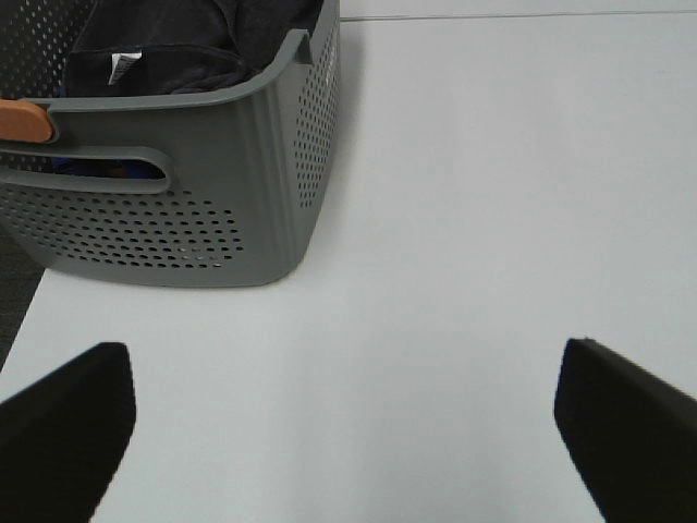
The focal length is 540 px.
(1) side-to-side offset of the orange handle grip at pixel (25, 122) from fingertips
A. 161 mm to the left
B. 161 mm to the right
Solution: A
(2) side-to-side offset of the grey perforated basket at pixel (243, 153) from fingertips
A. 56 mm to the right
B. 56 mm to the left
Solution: B
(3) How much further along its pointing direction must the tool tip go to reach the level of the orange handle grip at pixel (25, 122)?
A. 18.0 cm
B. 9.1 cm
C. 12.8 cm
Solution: A
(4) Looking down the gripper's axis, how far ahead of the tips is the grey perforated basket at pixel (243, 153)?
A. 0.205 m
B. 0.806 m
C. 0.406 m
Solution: A
